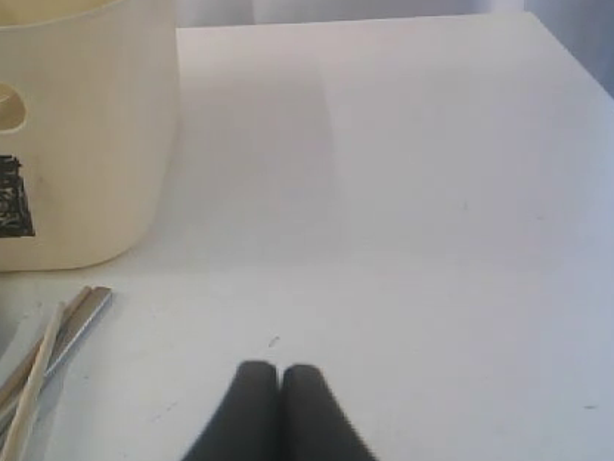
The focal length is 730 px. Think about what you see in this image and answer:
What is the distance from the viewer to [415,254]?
0.391 metres

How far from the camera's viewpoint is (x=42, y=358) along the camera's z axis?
1.064 ft

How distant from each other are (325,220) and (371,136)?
0.105 metres

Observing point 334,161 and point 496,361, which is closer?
point 496,361

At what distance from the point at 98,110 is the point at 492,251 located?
0.703 feet

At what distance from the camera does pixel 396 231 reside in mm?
409

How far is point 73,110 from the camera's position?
0.326 metres

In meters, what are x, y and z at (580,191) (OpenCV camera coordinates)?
(0.160, -0.023, 0.435)

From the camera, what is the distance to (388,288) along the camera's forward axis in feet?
1.214

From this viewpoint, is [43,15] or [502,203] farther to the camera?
[43,15]

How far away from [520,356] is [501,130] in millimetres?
210

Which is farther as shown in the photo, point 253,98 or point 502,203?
point 253,98

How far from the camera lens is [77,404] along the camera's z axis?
1.031 ft

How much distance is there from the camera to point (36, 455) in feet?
0.964

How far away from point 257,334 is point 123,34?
15.3 centimetres

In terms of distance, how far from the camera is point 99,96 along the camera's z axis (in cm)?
33.1

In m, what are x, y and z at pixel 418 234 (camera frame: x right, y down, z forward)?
(0.062, 0.002, 0.406)
